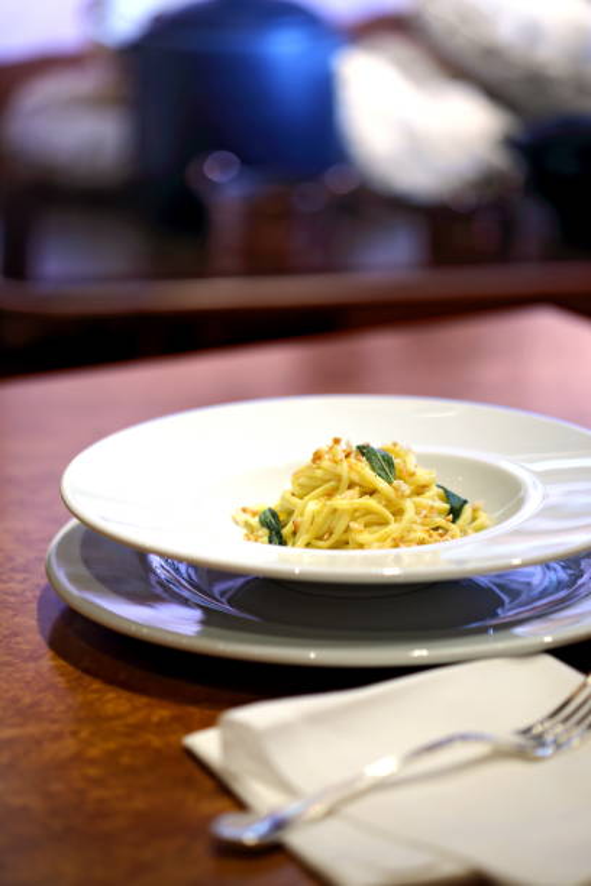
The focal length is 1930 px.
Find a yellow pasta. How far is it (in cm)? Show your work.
Position in the image: (361, 504)
Edges: (233, 516), (480, 504)
Apparent span = √((480 − 233)² + (516 − 504)²) = 247 px
Real span ≈ 12.2 cm
Depth = focal length × real span / apparent span = 1930 × 12.2 / 247 = 95.3 cm
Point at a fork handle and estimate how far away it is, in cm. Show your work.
Position in the image: (339, 791)
Edges: (218, 837), (525, 741)
Apparent span = √((525 − 218)² + (837 − 741)²) = 322 px
Real span ≈ 12.3 cm
Depth = focal length × real span / apparent span = 1930 × 12.3 / 322 = 73.7 cm
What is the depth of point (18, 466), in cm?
120.7
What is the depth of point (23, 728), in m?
0.828
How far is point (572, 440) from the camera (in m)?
1.020
